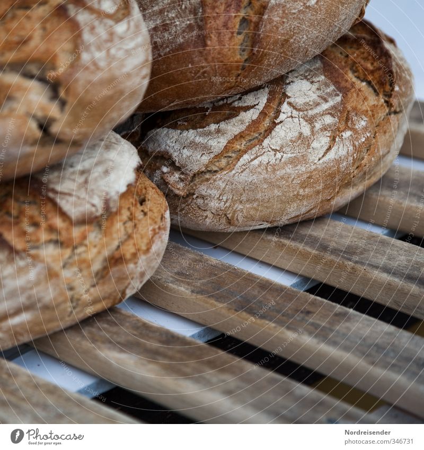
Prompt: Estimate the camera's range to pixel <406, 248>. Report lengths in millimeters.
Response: approx. 819 millimeters

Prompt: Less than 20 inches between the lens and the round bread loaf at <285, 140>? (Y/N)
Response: N

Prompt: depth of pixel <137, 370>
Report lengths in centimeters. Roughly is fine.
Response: approx. 66 centimeters

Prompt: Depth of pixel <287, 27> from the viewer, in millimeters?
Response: approx. 747 millimeters

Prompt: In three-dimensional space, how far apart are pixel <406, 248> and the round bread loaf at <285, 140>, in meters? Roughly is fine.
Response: approx. 0.16 meters

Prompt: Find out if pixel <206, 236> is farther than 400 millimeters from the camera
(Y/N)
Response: Y

